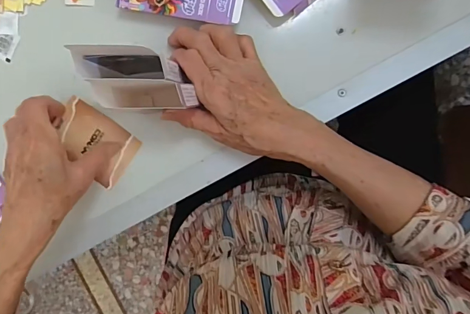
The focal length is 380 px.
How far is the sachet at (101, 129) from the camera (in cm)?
38.9
